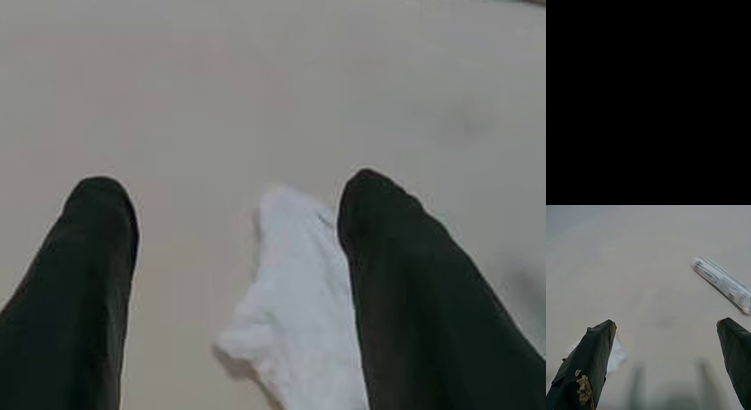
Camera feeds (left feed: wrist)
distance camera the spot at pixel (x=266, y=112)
approximately 328 mm

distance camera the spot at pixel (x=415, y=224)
approximately 87 mm

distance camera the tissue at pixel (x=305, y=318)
approximately 264 mm

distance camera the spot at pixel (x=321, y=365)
approximately 254 mm

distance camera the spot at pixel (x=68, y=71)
approximately 350 mm

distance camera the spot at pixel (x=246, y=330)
approximately 261 mm

